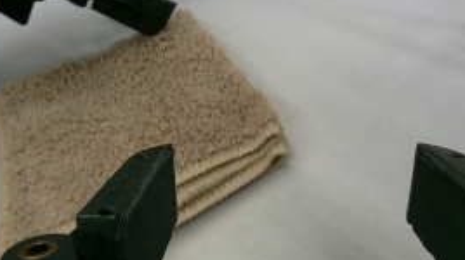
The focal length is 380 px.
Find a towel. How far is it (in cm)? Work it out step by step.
Location: (157, 92)
Opposite edges: (1, 194), (251, 86)
Size in pixels = sqrt((251 - 1)**2 + (194 - 86)**2) = 272 px
True size ~ 13.2 cm
Depth = focal length * true size / size in pixels = 380 * 13.2 / 272 = 18.4 cm
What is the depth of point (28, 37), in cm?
28.7
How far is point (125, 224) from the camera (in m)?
0.067
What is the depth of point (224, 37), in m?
0.240
